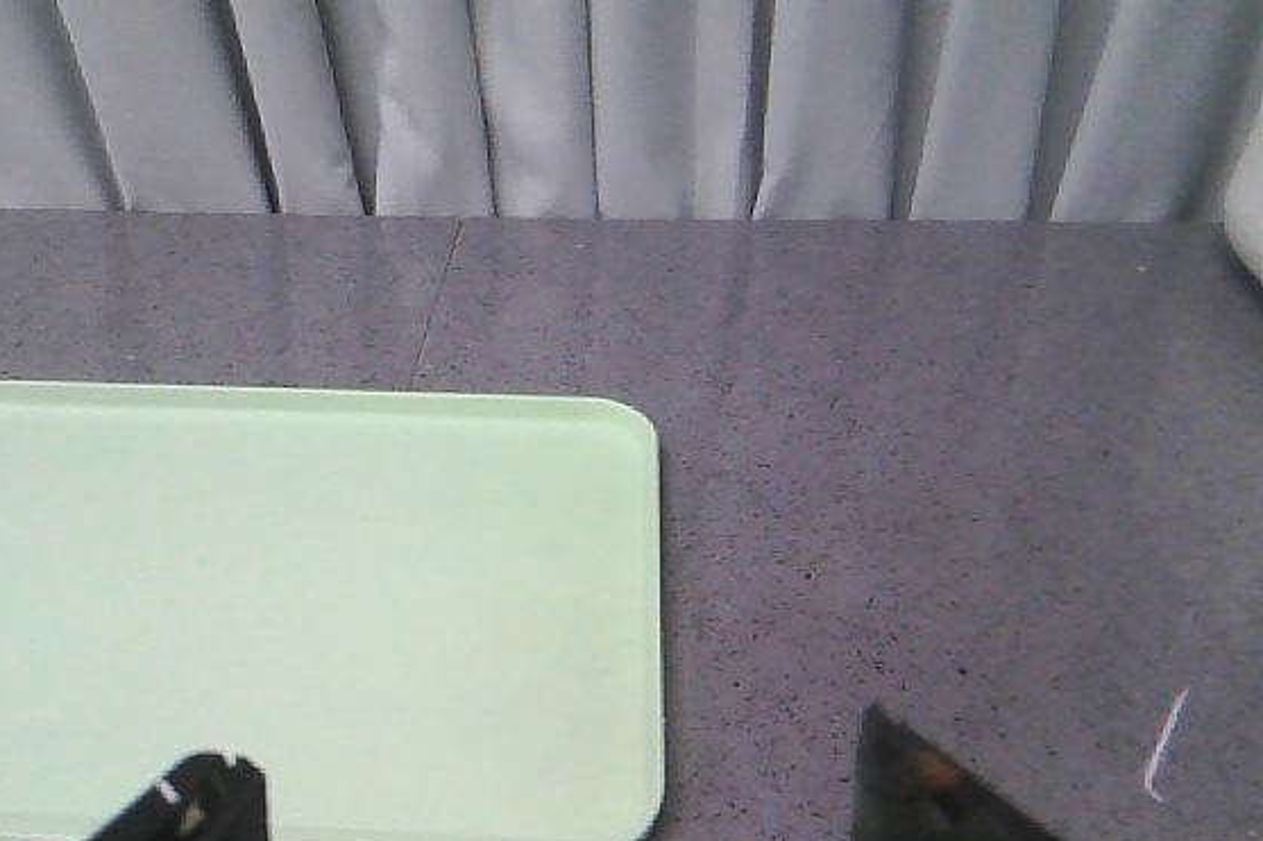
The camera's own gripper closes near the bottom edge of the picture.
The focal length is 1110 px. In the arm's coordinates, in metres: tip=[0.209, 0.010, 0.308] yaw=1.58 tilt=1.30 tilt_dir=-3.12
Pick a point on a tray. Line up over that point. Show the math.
Tray: at (379, 595)
Spot straight below the gripper: below the image
Gap right in the image ≈ -0.076 m
Gap up in the image ≈ 0.264 m
Image right, in the arm's axes = (cos(yaw), sin(yaw)) = (cos(1.58), sin(1.58)) = (-0.009, 1.000)
Image up, in the arm's axes = (-sin(yaw), cos(yaw)) = (-1.000, -0.009)
Move = gap right × image right + gap up × image up = -0.076 × (-0.009, 1.000) + 0.264 × (-1.000, -0.009) = (-0.263, -0.078) m
Goal = tip + move = (0.209, 0.010) + (-0.263, -0.078) = (-0.054, -0.068) m
Length of the move = √((-0.263)² + (-0.078)²) = 0.274 m
Already lined up (within 0.02 m)? 0.274 ≥ 0.02, so no
